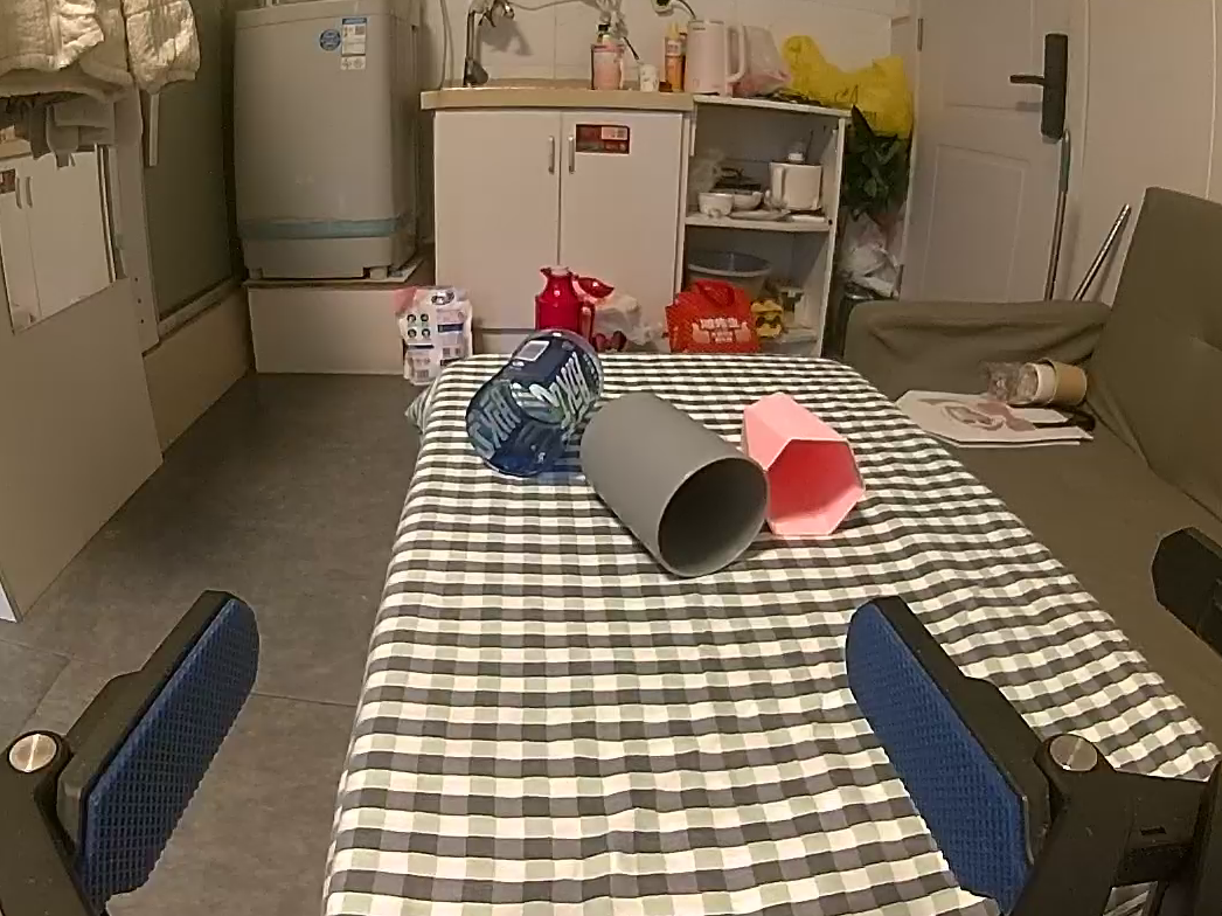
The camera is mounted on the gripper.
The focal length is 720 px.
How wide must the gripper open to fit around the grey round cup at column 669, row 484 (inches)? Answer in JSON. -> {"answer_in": 2.6}
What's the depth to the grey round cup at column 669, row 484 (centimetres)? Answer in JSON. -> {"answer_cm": 34.2}
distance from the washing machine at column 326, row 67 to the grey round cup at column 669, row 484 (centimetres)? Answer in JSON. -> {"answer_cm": 175.8}
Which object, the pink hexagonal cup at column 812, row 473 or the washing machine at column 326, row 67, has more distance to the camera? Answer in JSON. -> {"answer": "washing machine"}
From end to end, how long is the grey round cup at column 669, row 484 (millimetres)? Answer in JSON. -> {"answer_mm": 115}
